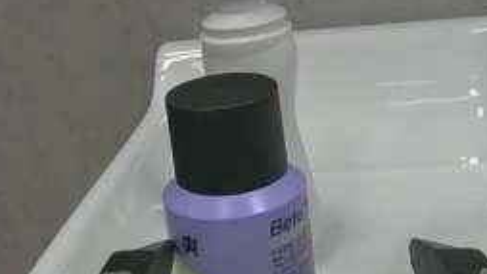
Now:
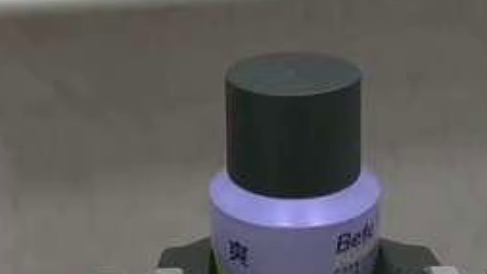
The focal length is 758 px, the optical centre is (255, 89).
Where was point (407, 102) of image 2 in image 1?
out of view
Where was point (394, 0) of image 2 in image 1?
out of view
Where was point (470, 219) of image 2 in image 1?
out of view
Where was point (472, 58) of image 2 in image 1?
out of view
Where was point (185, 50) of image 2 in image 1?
out of view
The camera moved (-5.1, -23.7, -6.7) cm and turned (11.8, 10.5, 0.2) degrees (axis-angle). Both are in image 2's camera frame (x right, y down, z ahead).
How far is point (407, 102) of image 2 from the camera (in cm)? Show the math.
In image 1: out of view, so can't triangulate
Estimated depth ~ 53.6 cm
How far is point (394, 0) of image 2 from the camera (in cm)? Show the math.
In image 1: out of view, so can't triangulate
Estimated depth ~ 52.7 cm
